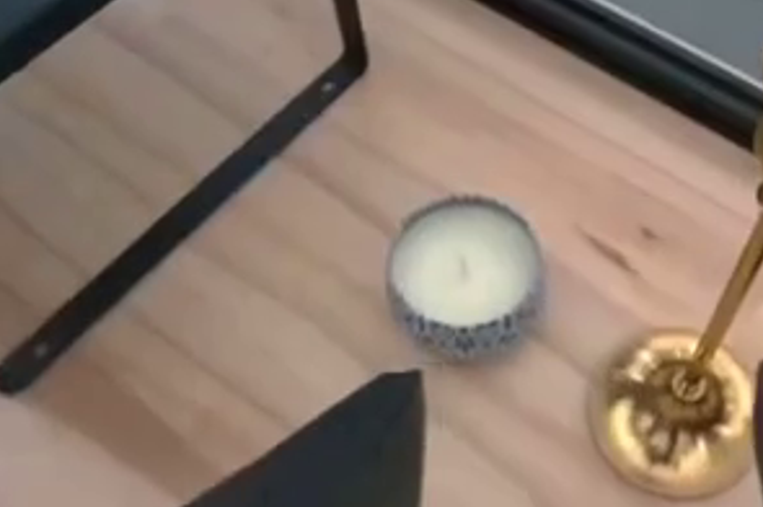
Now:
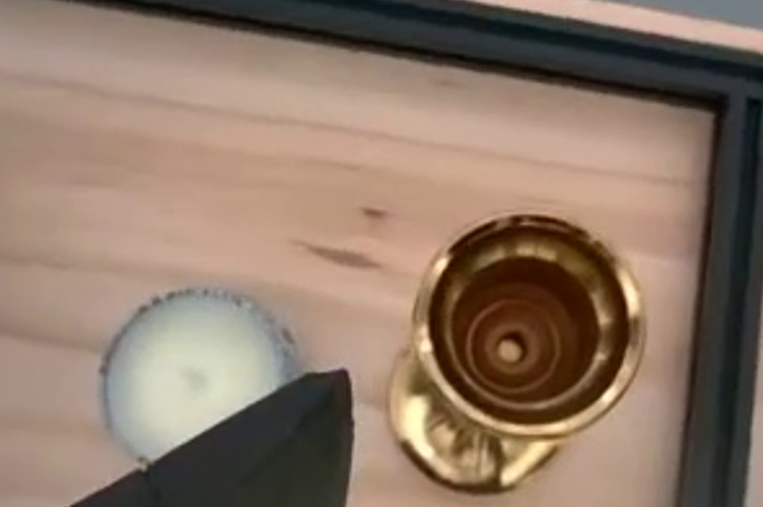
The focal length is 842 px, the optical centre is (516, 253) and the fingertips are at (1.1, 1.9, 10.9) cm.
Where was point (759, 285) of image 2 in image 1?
out of view
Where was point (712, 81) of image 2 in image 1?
out of view
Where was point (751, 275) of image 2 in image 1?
out of view
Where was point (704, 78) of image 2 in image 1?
out of view
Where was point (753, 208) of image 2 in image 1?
out of view
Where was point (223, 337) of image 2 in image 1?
[496, 250]
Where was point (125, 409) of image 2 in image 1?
[404, 273]
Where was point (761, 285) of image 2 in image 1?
out of view
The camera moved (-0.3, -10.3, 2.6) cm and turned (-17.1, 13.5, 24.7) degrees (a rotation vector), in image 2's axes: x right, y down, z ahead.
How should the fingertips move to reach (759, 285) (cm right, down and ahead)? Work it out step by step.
Same point in image 1: out of view, so can't triangulate
Estimated depth ≈ 30.5 cm
Right of the camera = (x - centre x) * depth / focal length = (759 - 516) * 30.5 / 842 = 8.8 cm
Down from the camera = (y - centre y) * depth / focal length = (285 - 253) * 30.5 / 842 = 1.2 cm
Offset = (right, down, depth) - fingertips = (8.8, 1.2, 30.5) - (1.1, 1.9, 10.9) = (7.7, -0.7, 19.6) cm
Between the fingers? no
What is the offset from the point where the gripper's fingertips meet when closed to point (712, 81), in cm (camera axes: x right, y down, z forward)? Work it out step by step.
Same point in image 1: out of view, so can't triangulate
Estimated depth ≈ 32.3 cm
Right of the camera = (x - centre x) * depth / focal length = (712 - 516) * 32.3 / 842 = 7.5 cm
Down from the camera = (y - centre y) * depth / focal length = (81 - 253) * 32.3 / 842 = -6.6 cm
Offset = (right, down, depth) - fingertips = (7.5, -6.6, 32.3) - (1.1, 1.9, 10.9) = (6.4, -8.5, 21.4) cm
Between the fingers? no
